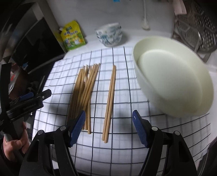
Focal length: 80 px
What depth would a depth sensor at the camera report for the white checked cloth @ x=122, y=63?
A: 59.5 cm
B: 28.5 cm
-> B: 28.5 cm
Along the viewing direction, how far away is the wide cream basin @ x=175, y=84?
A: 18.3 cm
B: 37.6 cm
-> A: 18.3 cm
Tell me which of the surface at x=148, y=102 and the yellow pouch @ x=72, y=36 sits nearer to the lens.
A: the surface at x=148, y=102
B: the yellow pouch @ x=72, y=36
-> A: the surface at x=148, y=102
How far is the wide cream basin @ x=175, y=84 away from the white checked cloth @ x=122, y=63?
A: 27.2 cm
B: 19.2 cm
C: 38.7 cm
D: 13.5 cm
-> B: 19.2 cm
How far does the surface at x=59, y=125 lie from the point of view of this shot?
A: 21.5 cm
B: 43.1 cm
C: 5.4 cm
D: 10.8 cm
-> A: 21.5 cm
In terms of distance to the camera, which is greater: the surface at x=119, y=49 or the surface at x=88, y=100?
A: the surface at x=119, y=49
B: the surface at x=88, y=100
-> A: the surface at x=119, y=49
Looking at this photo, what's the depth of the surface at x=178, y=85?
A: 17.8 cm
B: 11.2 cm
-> A: 17.8 cm
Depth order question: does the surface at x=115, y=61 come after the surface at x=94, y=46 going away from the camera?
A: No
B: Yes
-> A: No
